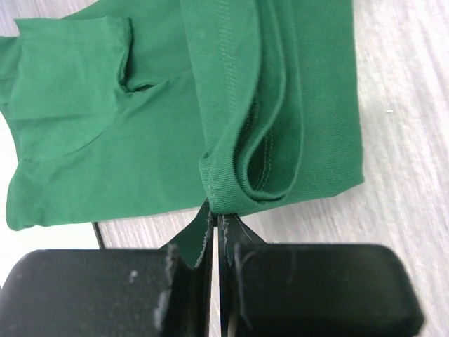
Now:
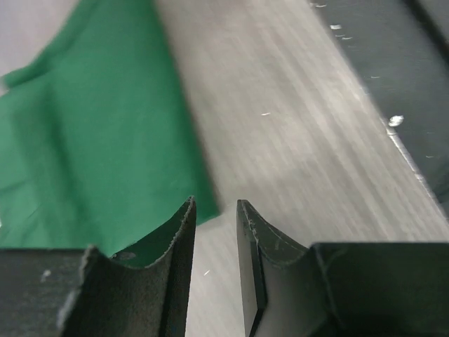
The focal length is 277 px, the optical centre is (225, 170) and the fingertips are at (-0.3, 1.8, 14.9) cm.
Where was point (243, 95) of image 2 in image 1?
[372, 88]
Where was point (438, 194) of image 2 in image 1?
out of view
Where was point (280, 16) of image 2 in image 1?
[438, 24]
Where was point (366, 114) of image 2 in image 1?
out of view
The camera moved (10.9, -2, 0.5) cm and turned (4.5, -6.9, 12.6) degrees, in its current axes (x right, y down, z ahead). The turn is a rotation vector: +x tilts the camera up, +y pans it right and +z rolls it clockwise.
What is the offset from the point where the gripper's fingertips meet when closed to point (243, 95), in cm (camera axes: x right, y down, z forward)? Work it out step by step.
Match in image 1: (372, 88)
Lens distortion: small
With the camera's turn undone = (372, 88) rotated by (-4.5, 6.9, -12.6) degrees = (392, 71)
Parallax in x = 392 - 243 = 149 px
Pixels from centre = 392 - 225 = 167 px
Depth = (focal length * move right - pixels from centre * move ahead) / parallax = (277 * 10.9 - 167 * 0.5) / 149 = (3019.3 - 83.5) / 149 = 2935.8 / 149 = 19.7 cm
Right of the camera = (x - centre x) * depth / focal length = (243 - 225) * 19.7 / 277 = 1.3 cm
Down from the camera = (y - centre y) * depth / focal length = (95 - 170) * 19.7 / 277 = -5.3 cm
From the fingertips = (right, down, depth) - fingertips = (1.3, -5.3, 19.7) - (-0.3, 1.8, 14.9) = (1.6, -7.1, 4.8) cm
If I closed now, would that point be between the fingertips? no
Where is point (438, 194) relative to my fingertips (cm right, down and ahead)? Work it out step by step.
Match in image 1: out of view, so can't triangulate
Depth by eye ~ 14.6 cm
Right of the camera ~ 11.4 cm
Down from the camera ~ 1.3 cm
From the fingertips = (right, down, depth) - fingertips = (11.4, 1.3, 14.6) - (-0.3, 1.8, 14.9) = (11.7, -0.5, -0.3) cm
If I closed now, would that point be between the fingertips? no
